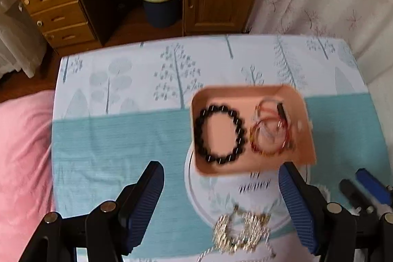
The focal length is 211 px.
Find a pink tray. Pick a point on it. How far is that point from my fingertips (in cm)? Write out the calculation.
Where the fingertips would meet: at (218, 167), depth ≈ 13.1 cm
Pink tray: at (306, 119), depth ≈ 30.6 cm
Forward = object depth - fingertip depth = 30.6 - 13.1 = 17.5 cm
Right of the fingertips ≈ 13.6 cm
Down from the fingertips ≈ -2.3 cm
Distance = √(forward² + right² + down²) = √(17.5² + 13.6² + (-2.3)²) = 22.3 cm
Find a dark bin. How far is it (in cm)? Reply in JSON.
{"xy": [160, 1], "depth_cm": 96.7}
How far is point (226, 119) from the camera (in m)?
0.336
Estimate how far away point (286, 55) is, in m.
0.402
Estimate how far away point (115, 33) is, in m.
1.145
